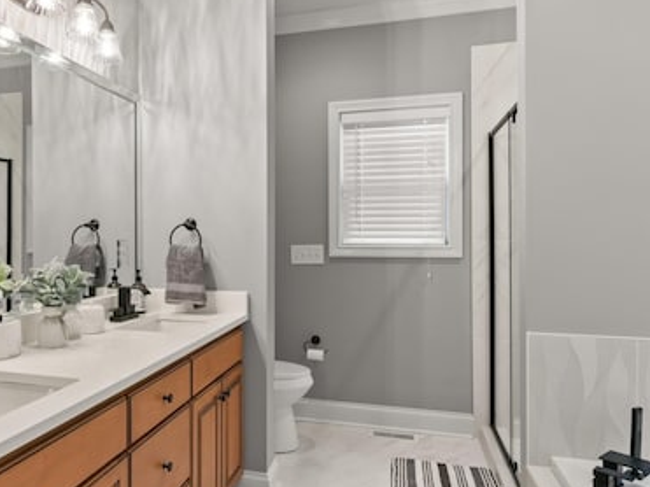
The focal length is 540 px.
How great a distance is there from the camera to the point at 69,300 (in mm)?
1715

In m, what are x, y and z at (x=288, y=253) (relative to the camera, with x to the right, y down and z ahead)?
(-0.26, 0.06, 3.68)

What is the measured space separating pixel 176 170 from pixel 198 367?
3.51 ft

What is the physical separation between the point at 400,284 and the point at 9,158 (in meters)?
2.48

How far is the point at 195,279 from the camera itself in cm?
243

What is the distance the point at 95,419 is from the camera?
1269mm

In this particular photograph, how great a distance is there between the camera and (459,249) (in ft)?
11.7

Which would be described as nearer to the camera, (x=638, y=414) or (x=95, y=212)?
(x=638, y=414)

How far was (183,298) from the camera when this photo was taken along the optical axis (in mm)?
2407

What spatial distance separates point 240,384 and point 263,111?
4.23 ft

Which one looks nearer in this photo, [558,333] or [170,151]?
[558,333]

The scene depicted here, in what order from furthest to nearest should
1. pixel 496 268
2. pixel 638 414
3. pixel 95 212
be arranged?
pixel 496 268
pixel 95 212
pixel 638 414

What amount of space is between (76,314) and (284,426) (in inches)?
62.6

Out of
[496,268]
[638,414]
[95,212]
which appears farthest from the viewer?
[496,268]

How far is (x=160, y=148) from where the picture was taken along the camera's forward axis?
2.62 meters

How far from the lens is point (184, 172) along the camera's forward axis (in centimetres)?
260

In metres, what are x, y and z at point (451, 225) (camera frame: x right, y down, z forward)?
(0.75, -0.12, 3.56)

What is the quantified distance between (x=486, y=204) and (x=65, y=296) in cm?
256

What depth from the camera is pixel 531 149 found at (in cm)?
202

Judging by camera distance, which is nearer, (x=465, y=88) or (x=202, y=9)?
(x=202, y=9)

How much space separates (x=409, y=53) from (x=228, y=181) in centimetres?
168

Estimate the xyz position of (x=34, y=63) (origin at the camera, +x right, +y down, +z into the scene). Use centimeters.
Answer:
(-109, -68, 188)

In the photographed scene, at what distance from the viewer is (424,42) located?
11.7ft
